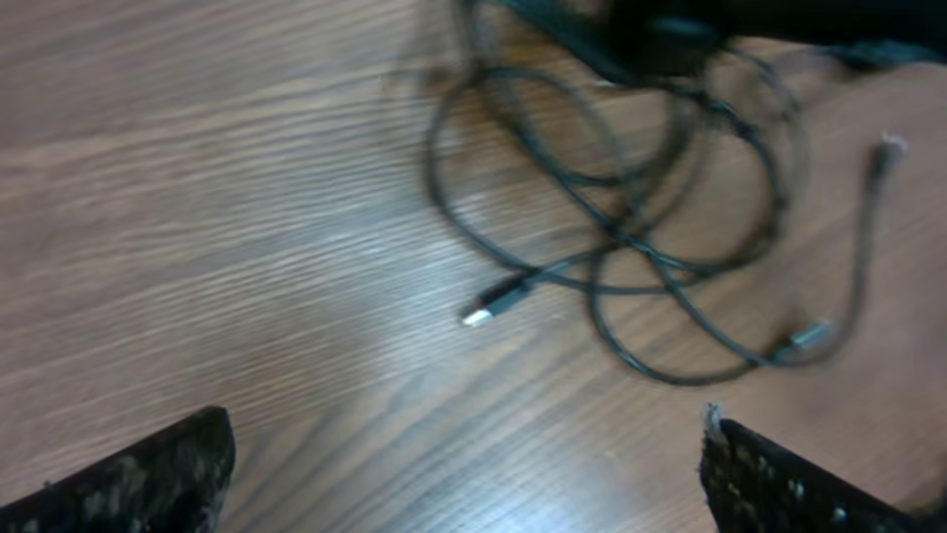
| the small plug at x=508, y=293 forward distance from tips along the gripper's axis | 161 millimetres. |
| L/R offset from the jaws to the small plug at x=508, y=293 | Right 19 millimetres. |
